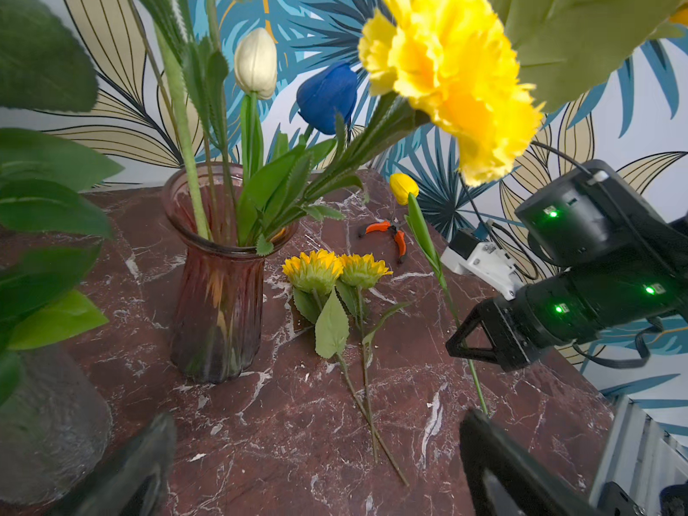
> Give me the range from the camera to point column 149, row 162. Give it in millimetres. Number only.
486
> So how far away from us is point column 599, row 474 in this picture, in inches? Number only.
18.3
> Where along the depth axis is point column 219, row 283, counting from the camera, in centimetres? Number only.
22.2
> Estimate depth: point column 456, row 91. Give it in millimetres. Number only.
89
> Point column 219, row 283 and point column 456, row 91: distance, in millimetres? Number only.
200
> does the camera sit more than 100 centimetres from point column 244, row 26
Nope.
